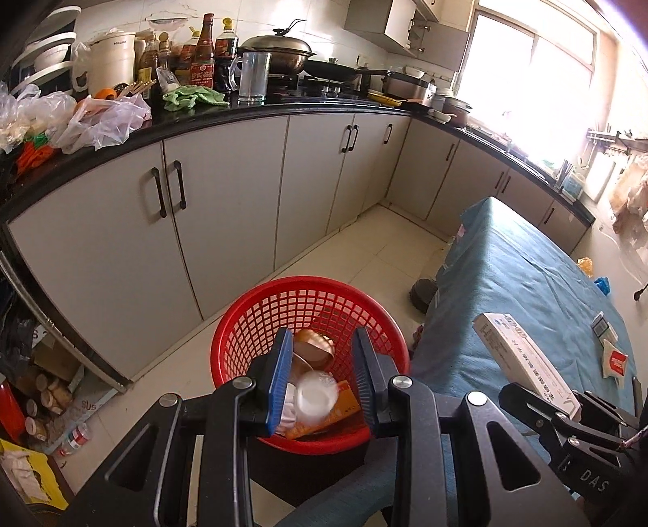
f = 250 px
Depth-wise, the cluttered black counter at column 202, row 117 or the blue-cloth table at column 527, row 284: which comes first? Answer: blue-cloth table
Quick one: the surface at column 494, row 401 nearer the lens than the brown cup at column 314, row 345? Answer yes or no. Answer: Yes
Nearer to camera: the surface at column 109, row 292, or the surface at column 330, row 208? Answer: surface at column 109, row 292
